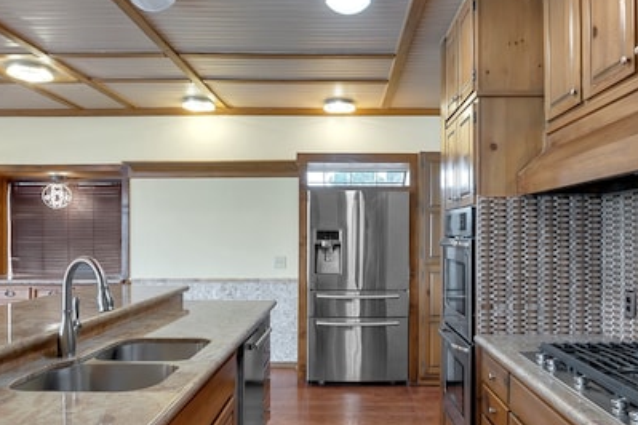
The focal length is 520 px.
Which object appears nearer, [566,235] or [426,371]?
[566,235]

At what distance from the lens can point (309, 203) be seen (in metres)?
4.65

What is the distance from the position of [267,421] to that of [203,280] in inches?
78.5

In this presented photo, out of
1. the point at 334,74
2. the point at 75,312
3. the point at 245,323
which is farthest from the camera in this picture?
the point at 334,74

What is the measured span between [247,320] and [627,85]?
209 centimetres

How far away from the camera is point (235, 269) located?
5.13 meters

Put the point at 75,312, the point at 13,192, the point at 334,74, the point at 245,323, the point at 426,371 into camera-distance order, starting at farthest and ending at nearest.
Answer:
the point at 13,192
the point at 426,371
the point at 334,74
the point at 245,323
the point at 75,312

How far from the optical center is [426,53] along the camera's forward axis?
3.43m

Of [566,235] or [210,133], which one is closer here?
[566,235]

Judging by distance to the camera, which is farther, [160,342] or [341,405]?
[341,405]

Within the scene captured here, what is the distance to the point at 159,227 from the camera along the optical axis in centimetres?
518

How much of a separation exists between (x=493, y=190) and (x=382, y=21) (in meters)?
1.19

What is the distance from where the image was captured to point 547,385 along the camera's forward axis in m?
1.61

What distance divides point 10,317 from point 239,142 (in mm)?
3097

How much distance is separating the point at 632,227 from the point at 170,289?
2.67 meters

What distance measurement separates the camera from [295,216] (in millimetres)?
5096

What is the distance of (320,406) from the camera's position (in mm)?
4045

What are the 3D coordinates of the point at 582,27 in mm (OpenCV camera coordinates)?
(1025, -716, 1967)

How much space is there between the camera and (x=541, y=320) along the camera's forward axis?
2.41 m

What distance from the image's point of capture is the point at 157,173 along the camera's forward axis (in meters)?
5.16

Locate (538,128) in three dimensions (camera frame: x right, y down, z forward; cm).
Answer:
(104, -40, 241)

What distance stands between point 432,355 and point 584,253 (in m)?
2.50

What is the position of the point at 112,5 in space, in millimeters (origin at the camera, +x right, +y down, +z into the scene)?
(-1062, -1071, 2767)
